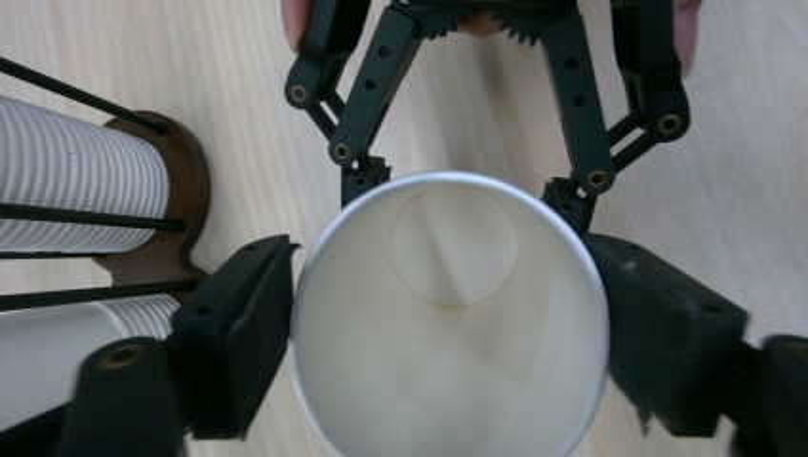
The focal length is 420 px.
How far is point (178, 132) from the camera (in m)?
0.257
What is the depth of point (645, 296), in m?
0.070
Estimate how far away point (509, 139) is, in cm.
21.7
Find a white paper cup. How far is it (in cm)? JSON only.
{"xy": [450, 313], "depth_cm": 17.6}
